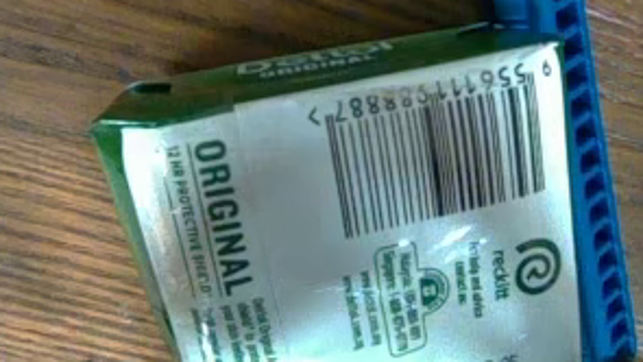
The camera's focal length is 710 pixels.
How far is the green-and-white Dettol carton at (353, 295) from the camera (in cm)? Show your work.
Real size ~ 4.9 cm
Edges: (157, 312), (574, 278)
Apparent size = sqrt((574 - 157)**2 + (312 - 278)**2) = 418 px
Depth = focal length * real size / apparent size = 710 * 4.9 / 418 = 8.3 cm
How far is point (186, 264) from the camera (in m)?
0.076
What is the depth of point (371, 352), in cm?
8.2
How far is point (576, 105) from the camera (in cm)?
10.2
